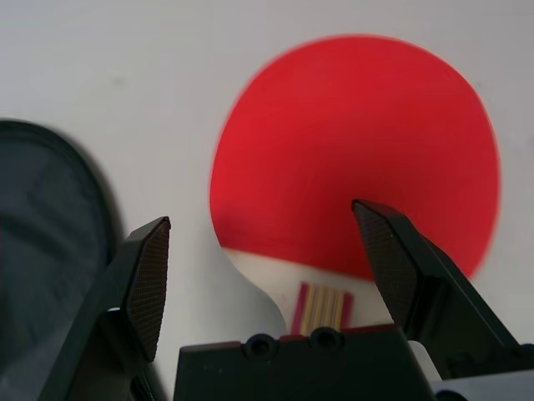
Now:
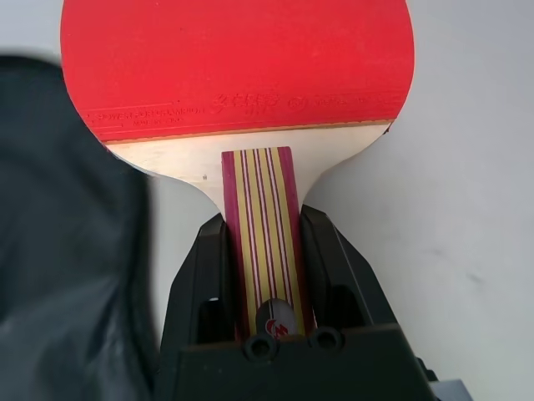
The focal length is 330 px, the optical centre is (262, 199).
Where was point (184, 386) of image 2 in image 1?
on the gripper
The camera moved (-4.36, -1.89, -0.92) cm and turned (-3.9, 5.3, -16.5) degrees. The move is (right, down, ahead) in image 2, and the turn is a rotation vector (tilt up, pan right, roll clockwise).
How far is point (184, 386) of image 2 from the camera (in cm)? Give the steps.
In image 1: it moves with the camera, so can't triangulate
Depth ≈ 6.0 cm
